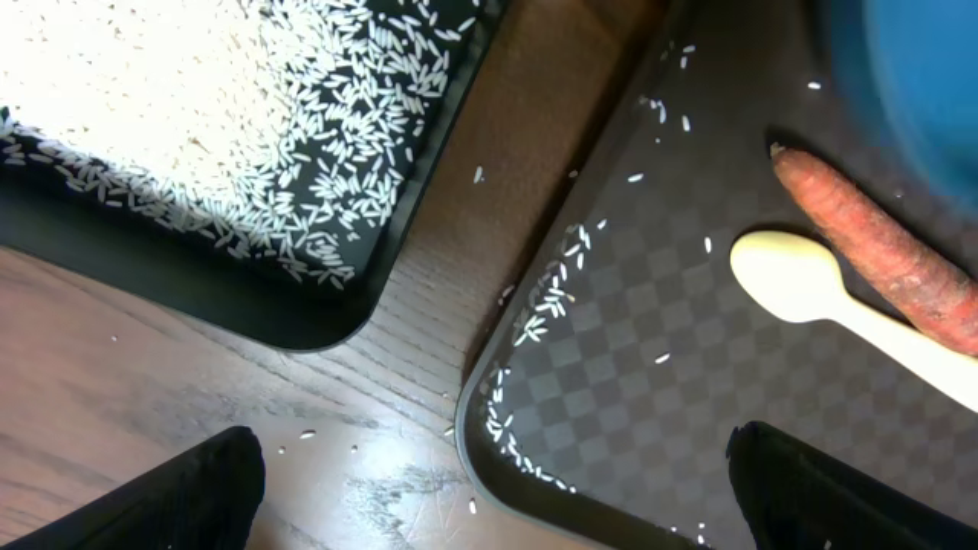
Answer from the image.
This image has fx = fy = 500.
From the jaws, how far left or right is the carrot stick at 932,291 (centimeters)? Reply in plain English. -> To be in line with the carrot stick at 932,291, the fingertips should slide 17.2 cm right.
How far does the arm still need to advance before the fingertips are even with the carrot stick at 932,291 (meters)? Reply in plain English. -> Looking down the gripper's axis, the fingertips are behind the carrot stick at 932,291 by 0.099 m.
